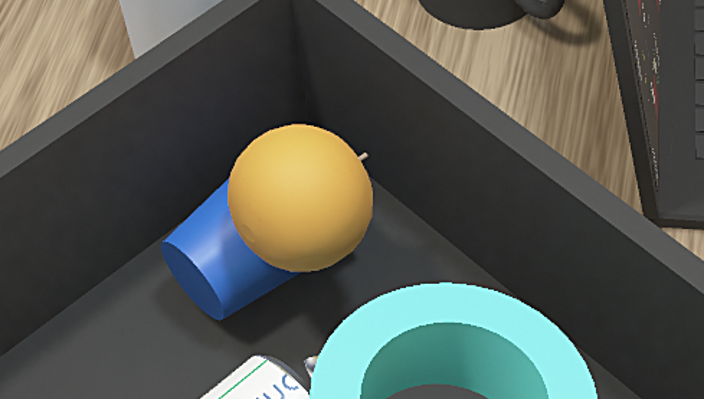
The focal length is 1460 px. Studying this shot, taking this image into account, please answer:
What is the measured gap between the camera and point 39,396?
0.739 m

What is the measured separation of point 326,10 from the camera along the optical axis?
72.7cm

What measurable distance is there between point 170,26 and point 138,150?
10.8 centimetres

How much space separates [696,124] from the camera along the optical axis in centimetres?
80.3

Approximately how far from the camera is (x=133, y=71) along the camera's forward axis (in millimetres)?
708

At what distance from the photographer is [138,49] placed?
85.0 centimetres

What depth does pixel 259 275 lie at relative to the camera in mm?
722

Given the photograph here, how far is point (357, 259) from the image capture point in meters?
0.776

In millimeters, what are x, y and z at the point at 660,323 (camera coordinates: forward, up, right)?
(656, -56, 140)

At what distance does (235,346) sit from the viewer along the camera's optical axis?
74.9cm

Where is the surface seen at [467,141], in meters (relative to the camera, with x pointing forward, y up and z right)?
(0.695, 0.028, 0.055)

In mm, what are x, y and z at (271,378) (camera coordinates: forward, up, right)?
(661, -81, -37)

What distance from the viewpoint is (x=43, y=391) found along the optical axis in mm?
740
